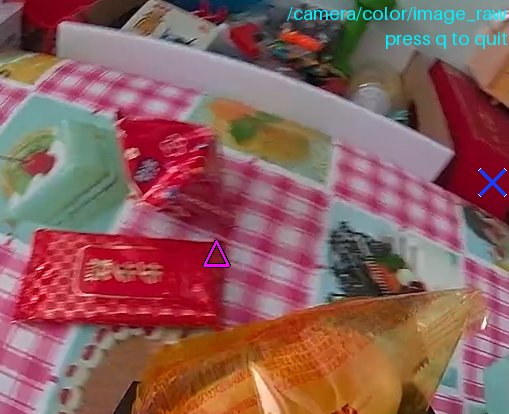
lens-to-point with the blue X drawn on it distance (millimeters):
416
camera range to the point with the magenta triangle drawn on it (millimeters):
236
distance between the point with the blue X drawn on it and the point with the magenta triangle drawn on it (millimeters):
356
